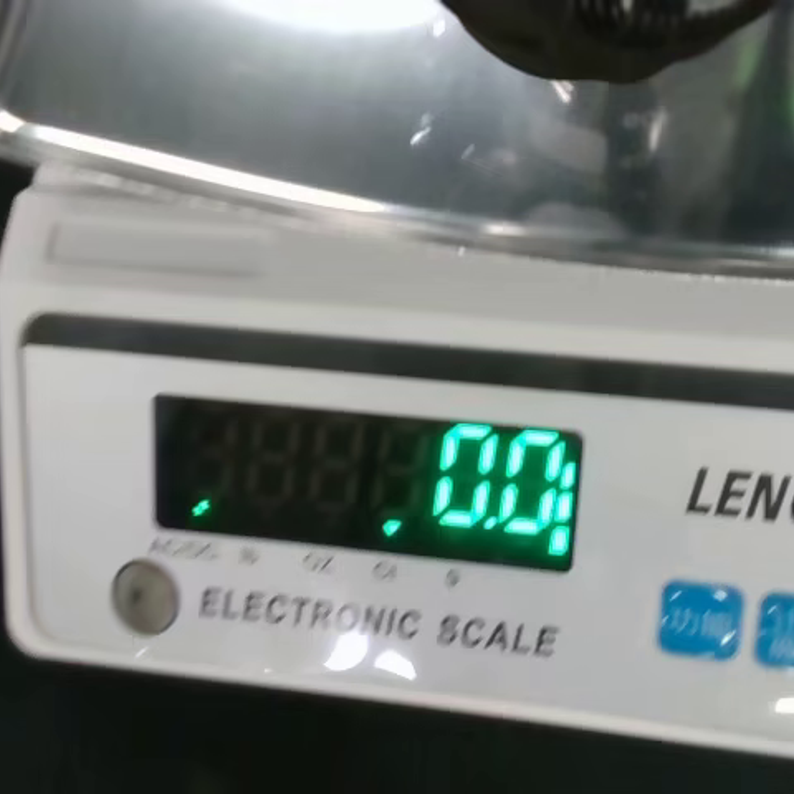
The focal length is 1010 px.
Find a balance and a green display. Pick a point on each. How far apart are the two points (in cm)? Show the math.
Balance: pixel (440, 379), depth ≈ 17.2 cm
Green display: pixel (477, 492), depth ≈ 17.5 cm
Offset in the image plane ≈ 2.1 cm
Depth offset = 17.5 - 17.2 = 0.3 cm
Total distance = √(offset in the image plane² + depth offset²) = √(2.1² + 0.3²) = 2.1 cm
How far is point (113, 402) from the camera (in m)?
0.182
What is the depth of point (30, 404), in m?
0.184
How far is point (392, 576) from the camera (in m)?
0.181
